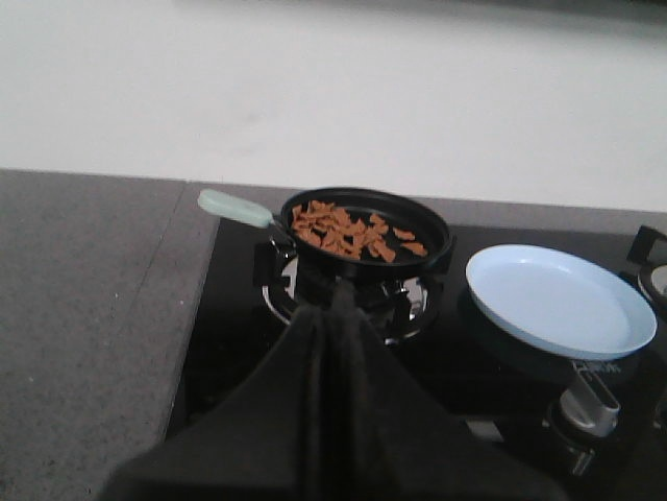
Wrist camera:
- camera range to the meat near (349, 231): 51 centimetres
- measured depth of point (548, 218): 76 centimetres
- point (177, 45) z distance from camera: 66 centimetres
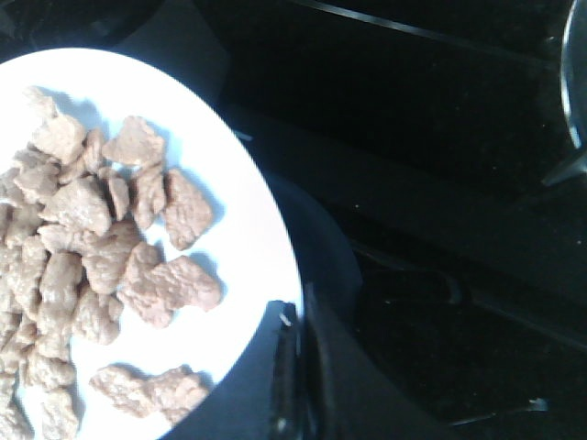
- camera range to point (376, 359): 17 centimetres
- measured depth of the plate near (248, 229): 13 centimetres
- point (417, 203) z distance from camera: 18 centimetres
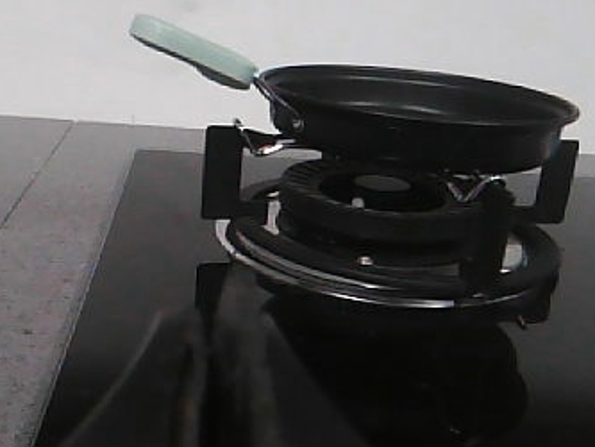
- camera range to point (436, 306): 41 centimetres
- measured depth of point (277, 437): 9 centimetres
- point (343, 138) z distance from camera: 40 centimetres
